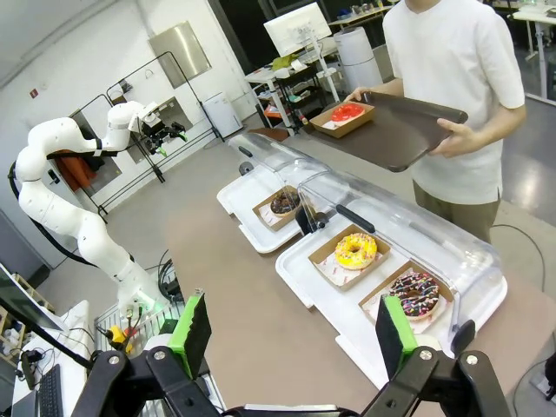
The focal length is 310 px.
Measured from the camera, the surface at <95, 197> is 3.9 m away.
Of the surface at <199, 102> and the surface at <253, 318>, the one nearer the lens is the surface at <253, 318>.
Of the surface at <162, 321> and the surface at <523, 247>, the one farther from the camera is the surface at <523, 247>.
In the depth comparison of the surface at <514, 145> and the surface at <127, 58>, the closer one is the surface at <514, 145>.
From the surface at <127, 58> to the surface at <514, 145> it is 4.4 m.
